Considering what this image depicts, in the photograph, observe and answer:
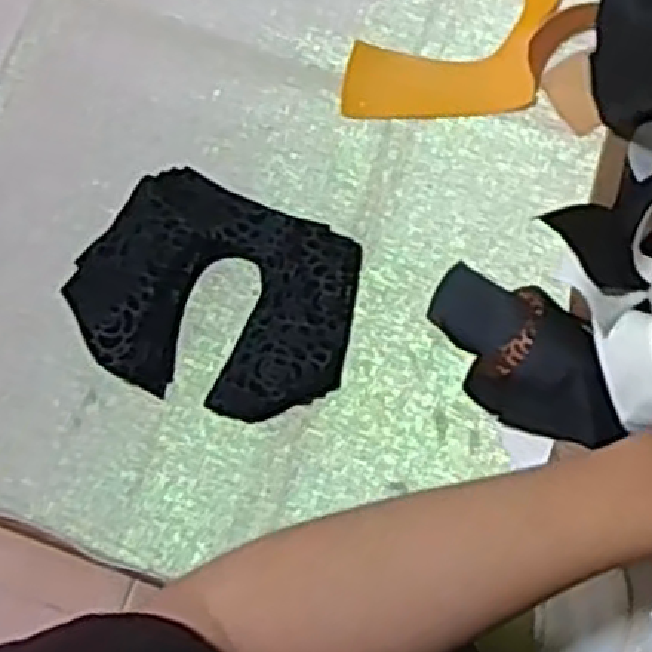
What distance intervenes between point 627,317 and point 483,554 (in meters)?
0.153

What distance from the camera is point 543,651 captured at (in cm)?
58.9

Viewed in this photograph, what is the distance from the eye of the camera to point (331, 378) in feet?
2.058

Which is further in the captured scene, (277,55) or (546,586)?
(277,55)

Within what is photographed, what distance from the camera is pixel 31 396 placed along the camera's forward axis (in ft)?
2.148

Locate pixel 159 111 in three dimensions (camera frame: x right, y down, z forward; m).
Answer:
(-0.108, -0.140, 0.673)

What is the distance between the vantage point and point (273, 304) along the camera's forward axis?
2.027ft

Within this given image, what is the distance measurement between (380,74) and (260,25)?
0.312 ft

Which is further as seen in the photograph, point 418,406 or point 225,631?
point 418,406

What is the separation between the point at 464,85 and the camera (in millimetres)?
637

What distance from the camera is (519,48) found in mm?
624

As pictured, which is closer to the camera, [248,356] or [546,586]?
[546,586]

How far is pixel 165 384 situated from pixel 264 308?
0.079 m

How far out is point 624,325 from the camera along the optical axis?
0.497 metres

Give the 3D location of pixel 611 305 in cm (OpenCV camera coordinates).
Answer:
(14.0, -0.9, 49.1)

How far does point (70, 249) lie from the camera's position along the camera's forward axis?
665 mm

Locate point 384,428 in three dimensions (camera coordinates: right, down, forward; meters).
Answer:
(0.036, 0.061, 0.626)

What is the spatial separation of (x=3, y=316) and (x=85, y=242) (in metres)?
0.066

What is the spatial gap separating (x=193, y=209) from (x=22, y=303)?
12.4 cm

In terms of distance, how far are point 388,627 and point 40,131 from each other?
1.415 feet

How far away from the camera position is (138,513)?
645 millimetres
